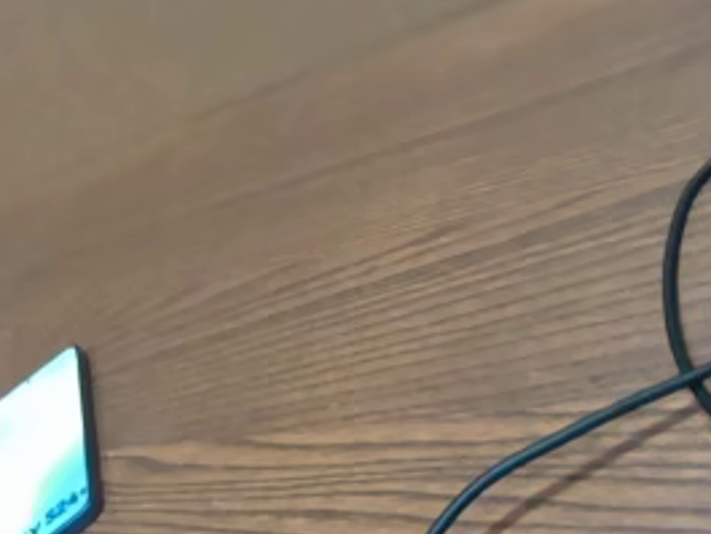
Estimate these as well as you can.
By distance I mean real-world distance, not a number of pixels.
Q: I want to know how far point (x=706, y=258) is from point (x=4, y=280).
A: 60.0 centimeters
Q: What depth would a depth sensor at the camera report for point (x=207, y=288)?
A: 52.6 centimeters
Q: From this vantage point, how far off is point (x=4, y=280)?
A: 74.3 centimeters
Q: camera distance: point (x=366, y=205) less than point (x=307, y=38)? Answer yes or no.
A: yes
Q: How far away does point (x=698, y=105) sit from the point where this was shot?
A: 39.7 centimeters
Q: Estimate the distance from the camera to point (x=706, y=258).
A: 32.5 centimeters
